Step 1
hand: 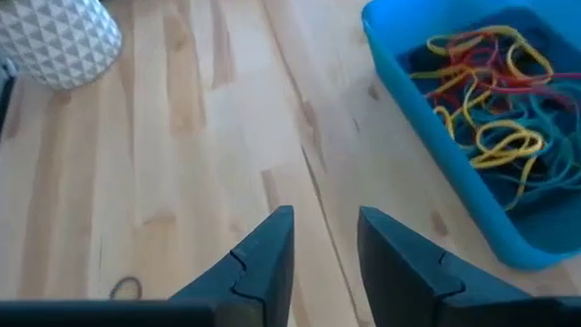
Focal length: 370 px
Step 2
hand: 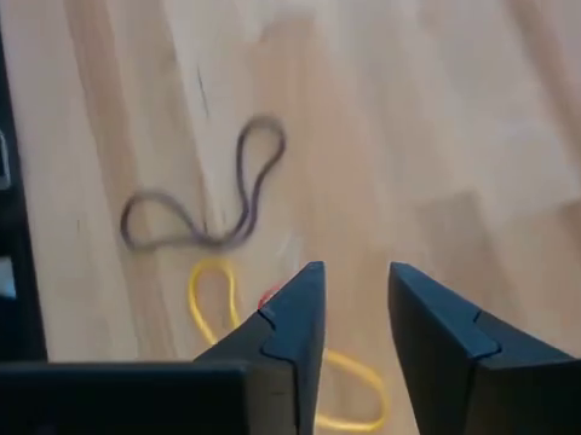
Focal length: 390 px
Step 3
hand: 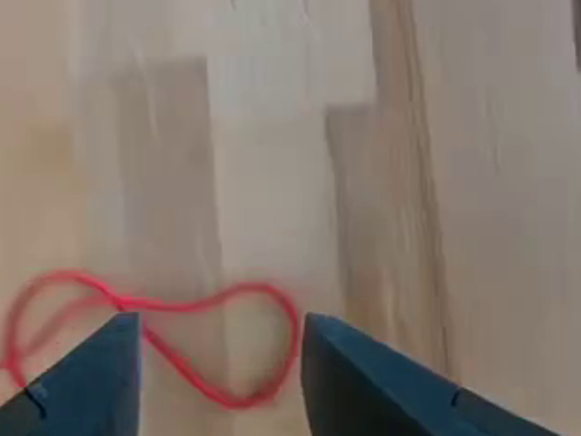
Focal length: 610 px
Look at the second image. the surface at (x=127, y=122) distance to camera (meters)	0.260
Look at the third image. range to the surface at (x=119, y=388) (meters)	0.077
